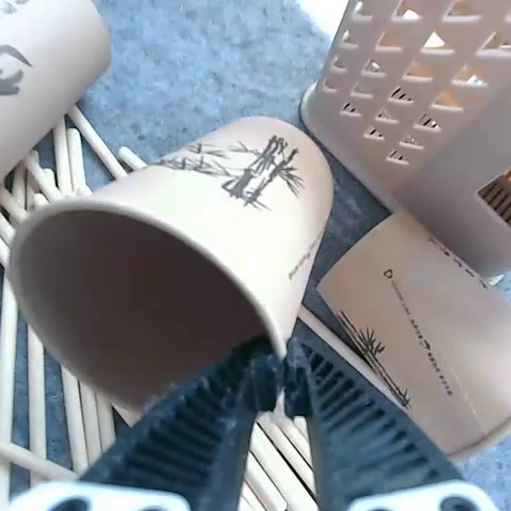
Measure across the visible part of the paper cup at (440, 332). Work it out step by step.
True size ≈ 5.8 cm
Edge pixels: (387, 386), (488, 285)
Apparent size = √((488 - 387)² + (386 - 285)²) = 143 px
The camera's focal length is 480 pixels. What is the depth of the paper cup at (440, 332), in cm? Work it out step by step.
Depth = focal length · true size / apparent size = 480 · 5.8 / 143 = 19.5 cm
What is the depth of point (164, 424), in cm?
8.9
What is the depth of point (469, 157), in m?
0.19
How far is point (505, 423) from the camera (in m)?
0.17
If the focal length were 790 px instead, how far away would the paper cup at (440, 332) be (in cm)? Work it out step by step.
Depth = focal length · true size / apparent size = 790 · 5.8 / 143 = 32.0 cm
